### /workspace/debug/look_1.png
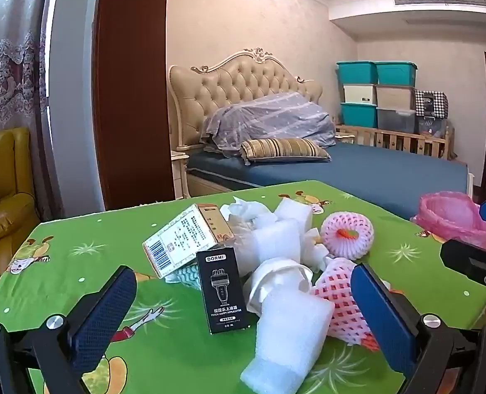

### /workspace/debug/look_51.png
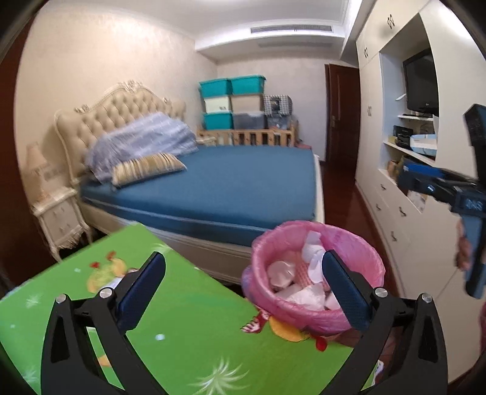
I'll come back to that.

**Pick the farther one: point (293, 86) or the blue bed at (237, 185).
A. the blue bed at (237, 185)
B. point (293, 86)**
B.

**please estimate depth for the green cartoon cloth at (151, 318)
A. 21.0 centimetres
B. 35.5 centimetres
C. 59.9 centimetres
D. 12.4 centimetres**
A.

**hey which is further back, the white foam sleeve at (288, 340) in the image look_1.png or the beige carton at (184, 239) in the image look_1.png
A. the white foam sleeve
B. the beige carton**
B.

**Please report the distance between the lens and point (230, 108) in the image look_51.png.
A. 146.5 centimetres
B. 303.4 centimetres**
B.

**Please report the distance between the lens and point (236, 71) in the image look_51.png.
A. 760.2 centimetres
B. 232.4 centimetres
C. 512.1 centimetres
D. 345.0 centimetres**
D.

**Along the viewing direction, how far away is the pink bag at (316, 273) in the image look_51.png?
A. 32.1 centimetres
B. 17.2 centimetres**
A.

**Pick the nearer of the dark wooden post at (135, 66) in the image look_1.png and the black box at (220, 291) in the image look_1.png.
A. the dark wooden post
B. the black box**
B.

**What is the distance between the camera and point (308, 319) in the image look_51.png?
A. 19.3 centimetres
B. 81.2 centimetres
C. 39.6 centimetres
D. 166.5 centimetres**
A.

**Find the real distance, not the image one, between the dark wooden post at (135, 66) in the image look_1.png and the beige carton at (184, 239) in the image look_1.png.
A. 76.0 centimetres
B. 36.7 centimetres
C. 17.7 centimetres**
A.

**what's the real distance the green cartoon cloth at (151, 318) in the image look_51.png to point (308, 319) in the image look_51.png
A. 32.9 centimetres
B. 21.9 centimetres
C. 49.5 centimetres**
B.

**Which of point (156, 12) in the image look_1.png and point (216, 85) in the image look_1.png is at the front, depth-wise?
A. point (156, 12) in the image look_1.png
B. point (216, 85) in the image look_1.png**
A.

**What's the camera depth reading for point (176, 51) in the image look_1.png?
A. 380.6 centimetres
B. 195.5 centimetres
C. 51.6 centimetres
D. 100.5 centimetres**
B.

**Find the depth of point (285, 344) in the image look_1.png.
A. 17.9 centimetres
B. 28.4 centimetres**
A.

